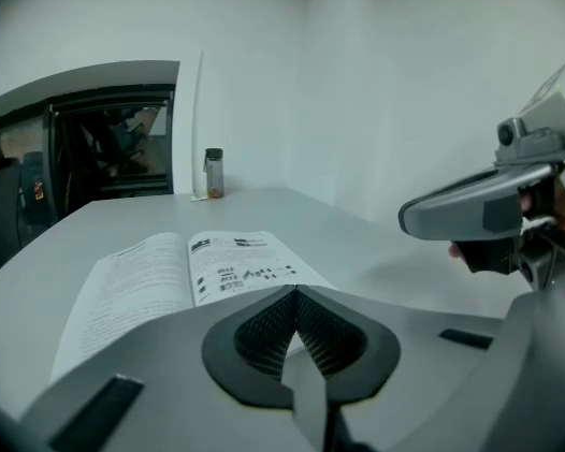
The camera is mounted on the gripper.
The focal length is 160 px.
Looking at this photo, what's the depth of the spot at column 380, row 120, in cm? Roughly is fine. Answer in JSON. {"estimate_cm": 56}
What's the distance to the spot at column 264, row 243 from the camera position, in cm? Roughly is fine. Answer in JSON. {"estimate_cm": 32}
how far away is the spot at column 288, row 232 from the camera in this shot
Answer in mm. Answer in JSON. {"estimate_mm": 385}
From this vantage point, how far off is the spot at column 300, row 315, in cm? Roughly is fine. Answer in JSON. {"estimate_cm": 10}
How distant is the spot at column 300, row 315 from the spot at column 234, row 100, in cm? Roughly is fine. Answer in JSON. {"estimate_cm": 86}
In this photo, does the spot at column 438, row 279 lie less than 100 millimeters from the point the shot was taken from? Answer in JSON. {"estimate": false}
